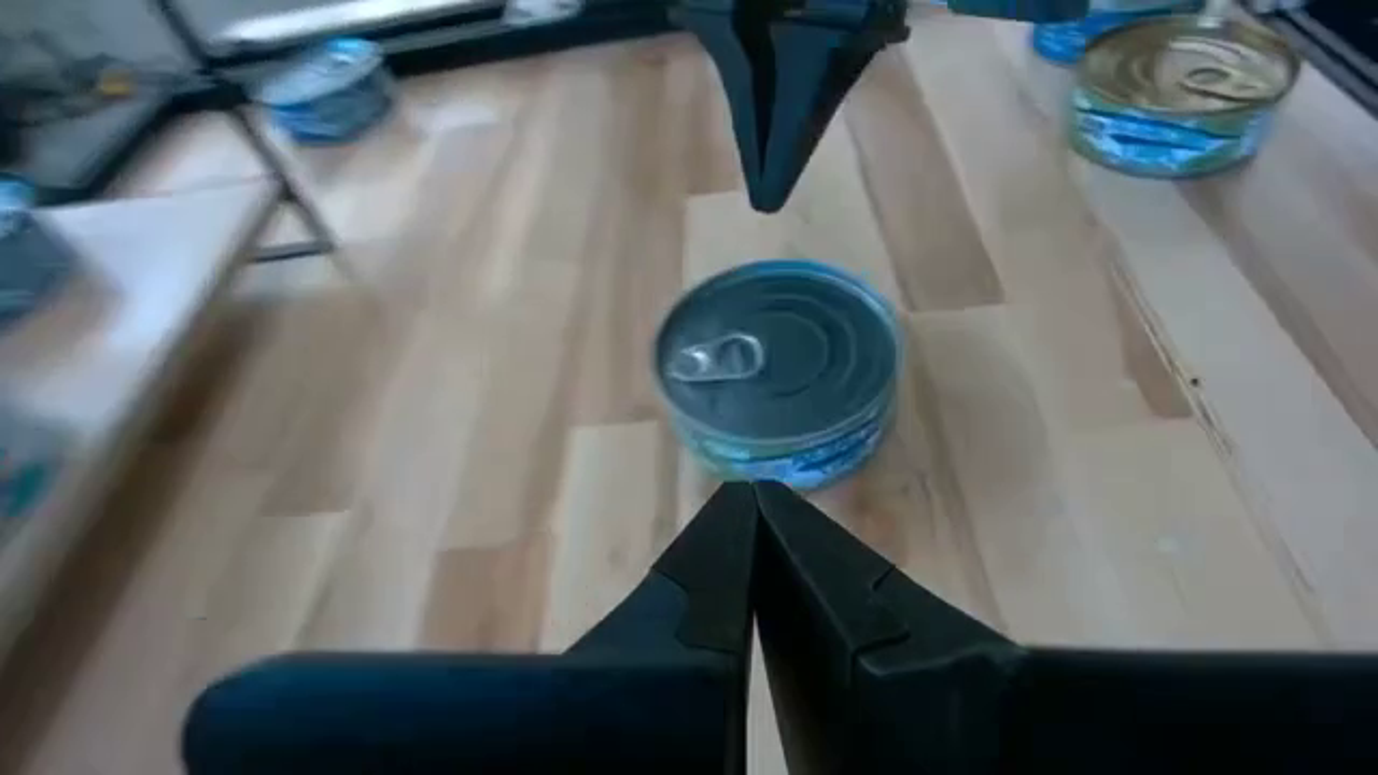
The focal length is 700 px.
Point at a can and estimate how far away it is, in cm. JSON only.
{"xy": [778, 341], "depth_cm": 24.1}
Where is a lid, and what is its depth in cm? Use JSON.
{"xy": [1178, 63], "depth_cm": 31.7}
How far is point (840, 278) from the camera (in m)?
0.25
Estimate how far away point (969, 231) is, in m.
0.31
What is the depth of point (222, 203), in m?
0.35
